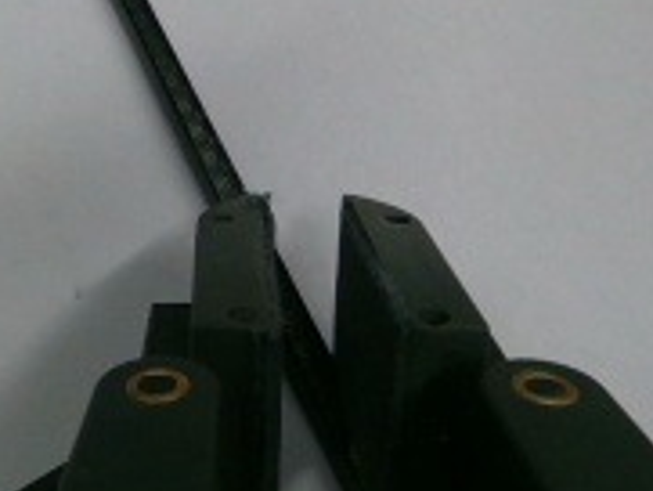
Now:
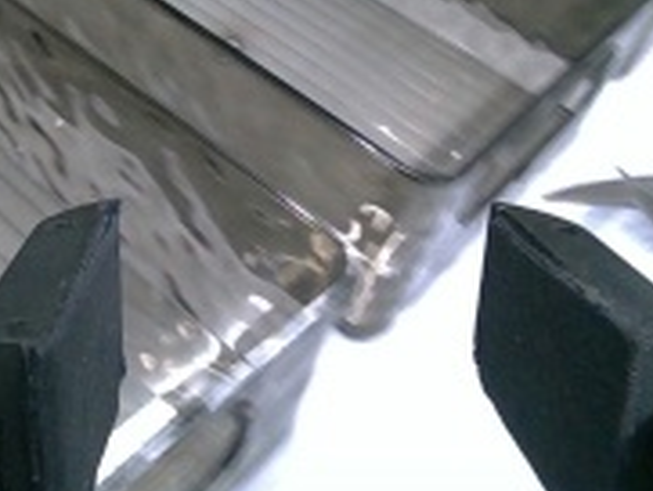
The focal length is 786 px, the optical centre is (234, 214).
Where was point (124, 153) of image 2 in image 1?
out of view
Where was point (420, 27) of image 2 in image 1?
out of view
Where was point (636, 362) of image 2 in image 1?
on the gripper
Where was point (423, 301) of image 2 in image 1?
out of view
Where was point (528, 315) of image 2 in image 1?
on the gripper
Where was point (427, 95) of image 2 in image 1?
out of view
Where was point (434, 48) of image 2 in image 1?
out of view
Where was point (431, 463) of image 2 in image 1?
out of view
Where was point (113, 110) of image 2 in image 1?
out of view
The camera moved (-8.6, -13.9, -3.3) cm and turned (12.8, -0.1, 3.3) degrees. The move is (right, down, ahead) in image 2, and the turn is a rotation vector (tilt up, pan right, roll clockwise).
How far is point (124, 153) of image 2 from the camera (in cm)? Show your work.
Same point in image 1: out of view, so can't triangulate
Depth by eye: about 21.8 cm
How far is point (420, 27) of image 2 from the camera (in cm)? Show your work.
Same point in image 1: out of view, so can't triangulate
Depth by eye: about 34.7 cm
